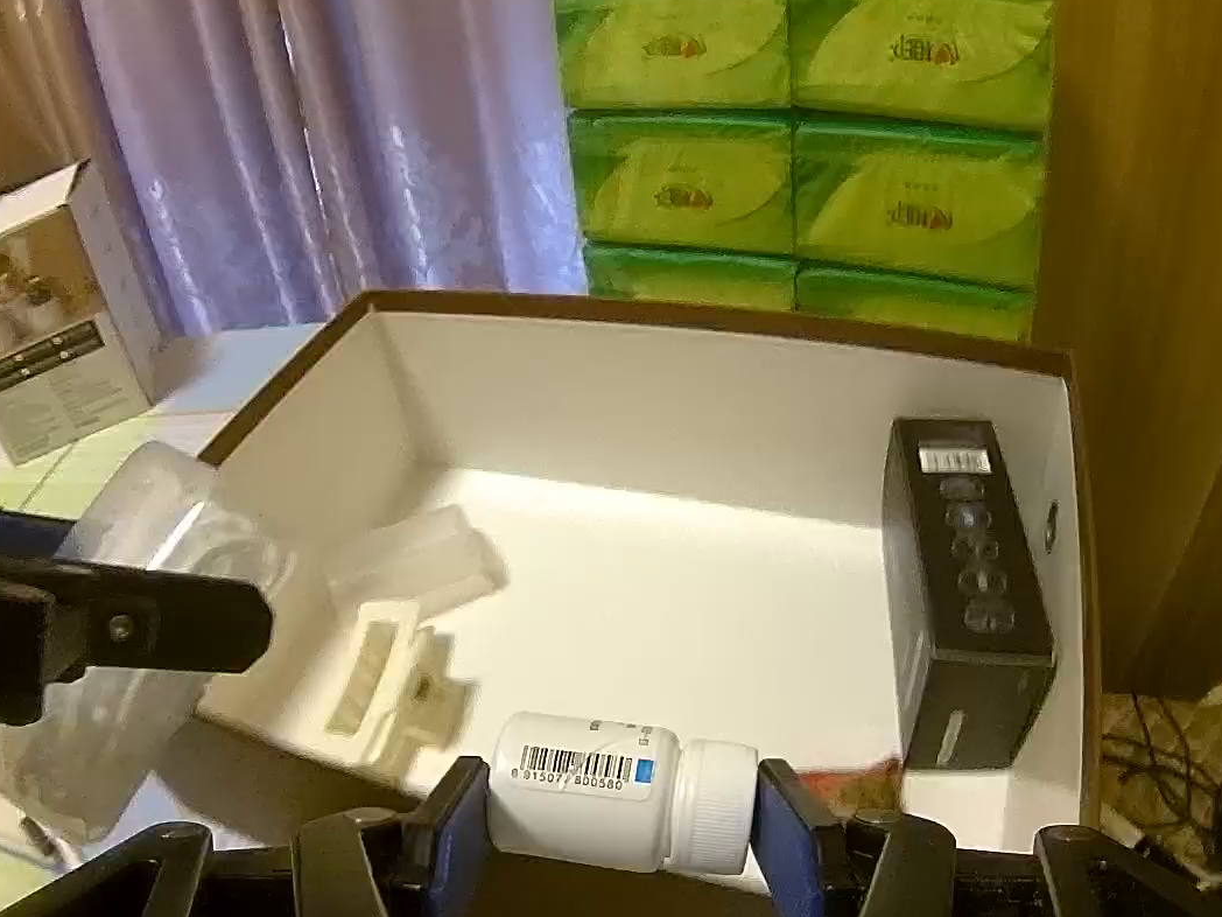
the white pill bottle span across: 2.3 cm
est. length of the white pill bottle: 4.1 cm
